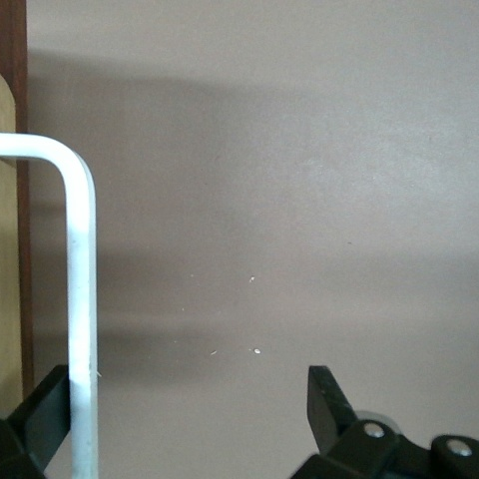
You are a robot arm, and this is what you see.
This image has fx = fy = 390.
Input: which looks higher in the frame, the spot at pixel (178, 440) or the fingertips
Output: the fingertips
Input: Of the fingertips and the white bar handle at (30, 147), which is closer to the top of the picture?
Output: the white bar handle at (30, 147)
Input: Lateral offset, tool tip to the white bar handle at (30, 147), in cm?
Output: left: 5.3 cm
